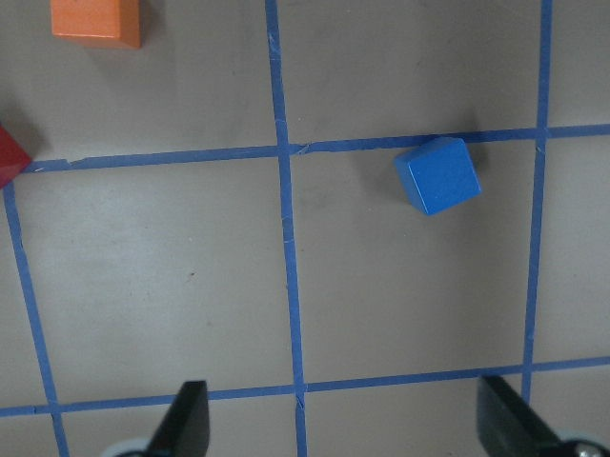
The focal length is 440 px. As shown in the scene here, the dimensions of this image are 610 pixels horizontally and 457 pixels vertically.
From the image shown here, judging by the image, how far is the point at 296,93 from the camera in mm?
385

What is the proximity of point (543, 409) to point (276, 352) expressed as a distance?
295mm

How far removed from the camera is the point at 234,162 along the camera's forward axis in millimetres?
395

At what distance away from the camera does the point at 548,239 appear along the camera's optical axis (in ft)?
1.405

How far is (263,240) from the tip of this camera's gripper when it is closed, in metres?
0.263

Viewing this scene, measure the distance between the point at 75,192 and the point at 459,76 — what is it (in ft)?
1.173

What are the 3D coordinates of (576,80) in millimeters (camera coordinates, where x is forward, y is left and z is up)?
(396, -240, 131)

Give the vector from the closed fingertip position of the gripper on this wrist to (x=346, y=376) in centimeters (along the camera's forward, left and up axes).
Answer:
(29.0, -2.6, -9.4)

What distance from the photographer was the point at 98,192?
395mm

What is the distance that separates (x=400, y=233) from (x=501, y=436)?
0.299 metres

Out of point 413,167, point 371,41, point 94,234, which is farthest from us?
point 94,234

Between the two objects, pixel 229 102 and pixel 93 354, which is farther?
pixel 93 354

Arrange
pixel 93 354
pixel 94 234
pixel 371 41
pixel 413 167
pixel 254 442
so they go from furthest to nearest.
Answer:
1. pixel 254 442
2. pixel 93 354
3. pixel 94 234
4. pixel 371 41
5. pixel 413 167

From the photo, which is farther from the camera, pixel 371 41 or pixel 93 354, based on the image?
pixel 93 354

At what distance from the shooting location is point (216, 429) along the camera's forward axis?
17.92 inches

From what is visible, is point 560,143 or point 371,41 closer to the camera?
point 371,41

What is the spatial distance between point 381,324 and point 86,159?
31.5 cm

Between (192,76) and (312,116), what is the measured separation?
10.8cm

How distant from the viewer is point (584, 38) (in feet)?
1.273

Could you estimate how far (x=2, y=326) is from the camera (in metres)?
0.418

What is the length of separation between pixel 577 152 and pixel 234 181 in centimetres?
31.9

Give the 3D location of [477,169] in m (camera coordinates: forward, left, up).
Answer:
(0.409, -0.154, 0.052)

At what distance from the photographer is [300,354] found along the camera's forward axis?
0.441 metres

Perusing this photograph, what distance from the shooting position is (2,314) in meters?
0.415

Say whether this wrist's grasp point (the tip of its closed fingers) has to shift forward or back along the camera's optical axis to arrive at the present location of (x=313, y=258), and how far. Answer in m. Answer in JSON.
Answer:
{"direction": "forward", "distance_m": 0.260}

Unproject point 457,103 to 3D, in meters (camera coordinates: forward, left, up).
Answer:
(0.395, -0.131, 0.110)

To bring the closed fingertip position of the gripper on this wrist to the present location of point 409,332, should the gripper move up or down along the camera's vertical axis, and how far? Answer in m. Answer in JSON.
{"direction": "down", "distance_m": 0.048}
